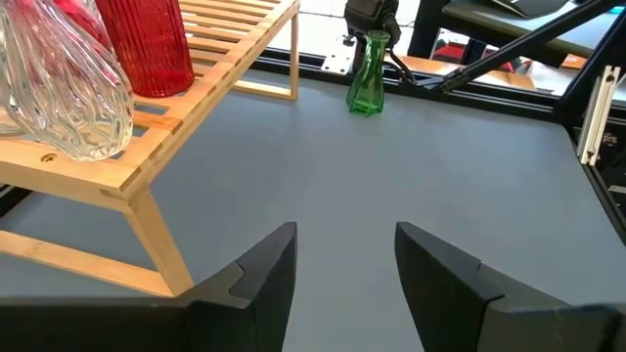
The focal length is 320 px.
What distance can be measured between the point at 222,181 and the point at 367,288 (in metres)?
0.23

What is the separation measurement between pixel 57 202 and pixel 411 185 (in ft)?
1.45

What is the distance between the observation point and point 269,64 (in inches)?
24.35

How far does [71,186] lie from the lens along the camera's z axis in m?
0.19

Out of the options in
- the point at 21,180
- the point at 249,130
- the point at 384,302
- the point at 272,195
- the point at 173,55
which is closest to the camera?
the point at 21,180

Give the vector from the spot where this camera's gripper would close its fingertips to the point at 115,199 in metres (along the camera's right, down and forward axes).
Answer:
(-0.132, -0.006, 0.082)

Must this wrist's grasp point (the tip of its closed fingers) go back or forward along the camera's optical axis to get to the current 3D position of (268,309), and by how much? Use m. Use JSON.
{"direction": "back", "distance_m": 0.042}

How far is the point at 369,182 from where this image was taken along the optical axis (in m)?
0.43

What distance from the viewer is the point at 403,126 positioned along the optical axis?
0.53 metres

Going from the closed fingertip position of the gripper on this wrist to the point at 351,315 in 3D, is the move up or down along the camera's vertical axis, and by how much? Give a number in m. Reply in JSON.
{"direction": "down", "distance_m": 0.112}

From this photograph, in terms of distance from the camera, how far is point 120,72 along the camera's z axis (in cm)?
18.1

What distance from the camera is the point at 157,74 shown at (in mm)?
236

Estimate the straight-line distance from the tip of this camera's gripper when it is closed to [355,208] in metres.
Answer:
0.29

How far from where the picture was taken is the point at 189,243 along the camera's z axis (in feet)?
1.14

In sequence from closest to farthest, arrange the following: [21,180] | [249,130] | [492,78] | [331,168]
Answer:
1. [21,180]
2. [331,168]
3. [249,130]
4. [492,78]

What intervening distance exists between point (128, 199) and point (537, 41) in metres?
0.58

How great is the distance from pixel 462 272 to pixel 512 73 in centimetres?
78.1

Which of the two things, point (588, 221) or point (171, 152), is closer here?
point (171, 152)

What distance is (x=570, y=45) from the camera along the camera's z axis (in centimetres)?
65.7

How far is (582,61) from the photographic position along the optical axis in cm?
67.0

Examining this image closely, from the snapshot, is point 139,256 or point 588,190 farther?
point 588,190

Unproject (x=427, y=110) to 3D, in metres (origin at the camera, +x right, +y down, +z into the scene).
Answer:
(0.201, -0.124, 0.565)

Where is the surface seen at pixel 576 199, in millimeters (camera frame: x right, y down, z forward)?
(359, 29, 431)

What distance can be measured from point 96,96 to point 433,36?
0.89m

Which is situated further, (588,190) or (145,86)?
(588,190)

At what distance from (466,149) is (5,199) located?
2.002 feet

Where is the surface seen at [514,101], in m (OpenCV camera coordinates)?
(0.365, -0.144, 0.579)
